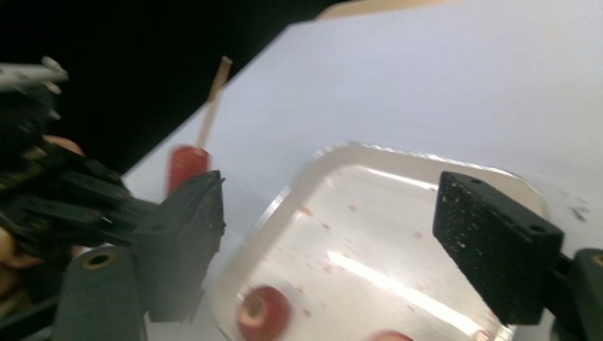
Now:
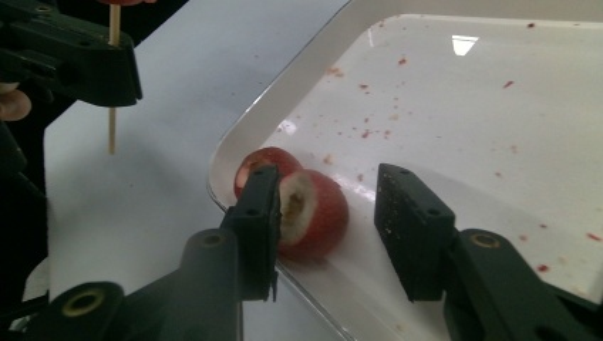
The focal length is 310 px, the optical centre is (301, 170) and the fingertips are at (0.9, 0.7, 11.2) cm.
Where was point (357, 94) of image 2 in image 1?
[321, 232]
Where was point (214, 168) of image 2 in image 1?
[216, 299]
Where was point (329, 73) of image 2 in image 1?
[303, 211]
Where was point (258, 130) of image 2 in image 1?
[251, 261]
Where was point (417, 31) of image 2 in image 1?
[362, 181]
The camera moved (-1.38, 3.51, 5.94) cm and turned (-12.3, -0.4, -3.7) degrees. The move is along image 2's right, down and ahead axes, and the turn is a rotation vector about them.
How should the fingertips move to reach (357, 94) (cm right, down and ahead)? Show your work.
Same point in image 1: (321, 232)
Lens distortion: small
Without the rotation = (321, 232) rotated by (12.3, 0.4, 3.7) degrees = (321, 166)
Shift in y = 166 - 94 = 72 px
Pixels from centre = 166 - 170 = -4 px
Depth = (focal length * move down - pixels from centre * move ahead) / shift = (310 * 3.51 - (-4) * 5.94) / 72 = (1088.1 - (-23.76)) / 72 = 1111.86 / 72 = 15.4 cm
Right of the camera = (x - centre x) * depth / focal length = (357 - 301) * 15.4 / 310 = 2.8 cm
Down from the camera = (y - centre y) * depth / focal length = (94 - 170) * 15.4 / 310 = -3.8 cm
Offset = (right, down, depth) - fingertips = (2.8, -3.8, 15.4) - (0.9, 0.7, 11.2) = (1.9, -4.5, 4.2) cm
Would closing now pinch that exact spot? no
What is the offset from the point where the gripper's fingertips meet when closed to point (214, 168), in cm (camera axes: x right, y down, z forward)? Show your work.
Same point in image 1: (216, 299)
Lens distortion: small
Without the rotation = (216, 299) rotated by (12.3, 0.4, 3.7) degrees = (218, 221)
Shift in y = 221 - 168 = 53 px
Pixels from centre = 221 - 170 = 51 px
Depth = (focal length * move down - pixels from centre * move ahead) / shift = (310 * 3.51 - 51 * 5.94) / 53 = (1088.1 - 302.94) / 53 = 785.16 / 53 = 14.8 cm
Right of the camera = (x - centre x) * depth / focal length = (214 - 301) * 14.8 / 310 = -4.2 cm
Down from the camera = (y - centre y) * depth / focal length = (168 - 170) * 14.8 / 310 = -0.1 cm
Offset = (right, down, depth) - fingertips = (-4.2, -0.1, 14.8) - (0.9, 0.7, 11.2) = (-5.1, -0.8, 3.6) cm
Would closing now pinch that exact spot? no
